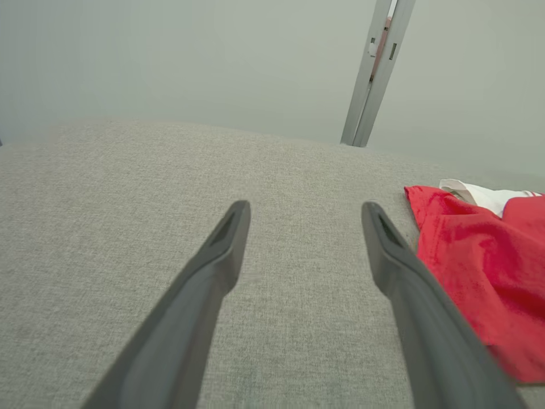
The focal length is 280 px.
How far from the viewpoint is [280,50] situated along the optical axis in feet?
2.03

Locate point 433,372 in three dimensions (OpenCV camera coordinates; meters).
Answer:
(0.033, 0.035, 0.055)

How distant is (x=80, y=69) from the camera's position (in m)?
0.69

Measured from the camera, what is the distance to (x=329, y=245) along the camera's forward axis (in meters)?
0.24

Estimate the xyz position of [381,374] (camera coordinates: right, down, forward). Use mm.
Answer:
(67, 106, 167)

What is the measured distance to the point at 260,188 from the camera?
0.969 feet

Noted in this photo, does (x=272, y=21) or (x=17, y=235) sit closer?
(x=17, y=235)

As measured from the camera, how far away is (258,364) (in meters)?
0.17

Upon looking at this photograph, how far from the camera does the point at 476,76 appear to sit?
608mm

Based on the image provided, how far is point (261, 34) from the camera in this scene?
603 millimetres

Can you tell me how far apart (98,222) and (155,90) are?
1.870ft

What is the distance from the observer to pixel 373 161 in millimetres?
389

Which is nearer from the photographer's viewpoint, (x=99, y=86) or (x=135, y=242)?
(x=135, y=242)

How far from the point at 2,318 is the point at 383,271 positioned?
225 mm

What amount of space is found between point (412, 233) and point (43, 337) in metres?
0.29

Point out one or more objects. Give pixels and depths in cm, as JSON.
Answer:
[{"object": "grey metal post", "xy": [377, 74], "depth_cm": 63.1}]

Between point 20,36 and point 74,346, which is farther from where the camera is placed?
point 20,36

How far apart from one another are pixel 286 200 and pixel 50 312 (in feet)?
0.65
